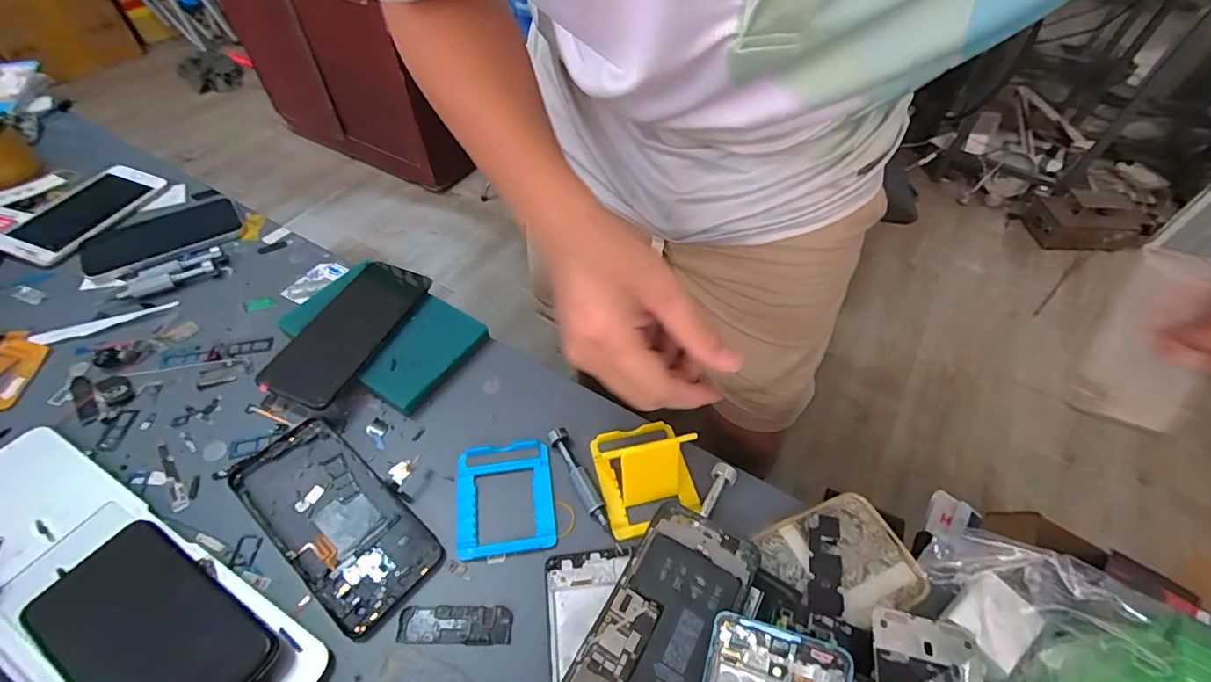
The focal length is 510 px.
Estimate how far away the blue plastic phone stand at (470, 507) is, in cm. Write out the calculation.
Edges: (507, 445), (506, 556)
Real size parallel to the image plane ≈ 8.5 cm
Apparent size = √((507 − 506)² + (556 − 445)²) = 111 px
Distance from the camera = focal length × real size ÷ apparent size = 510 × 8.5 ÷ 111 = 39.1 cm
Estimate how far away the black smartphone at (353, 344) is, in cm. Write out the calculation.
Edges: (409, 270), (284, 398)
Real size parallel to the image plane ≈ 16.2 cm
Apparent size = √((409 − 284)² + (398 − 270)²) = 179 px
Distance from the camera = focal length × real size ÷ apparent size = 510 × 16.2 ÷ 179 = 46.2 cm
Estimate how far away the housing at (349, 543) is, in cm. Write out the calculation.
Edges: (272, 443), (401, 600)
Real size parallel to the image plane ≈ 15.0 cm
Apparent size = √((401 − 272)² + (600 − 443)²) = 203 px
Distance from the camera = focal length × real size ÷ apparent size = 510 × 15.0 ÷ 203 = 37.7 cm
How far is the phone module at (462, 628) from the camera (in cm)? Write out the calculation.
Edges: (398, 625), (512, 625)
Real size parallel to the image plane ≈ 7.5 cm
Apparent size = 512 − 398 = 114 px
Distance from the camera = focal length × real size ÷ apparent size = 510 × 7.5 ÷ 114 = 33.6 cm
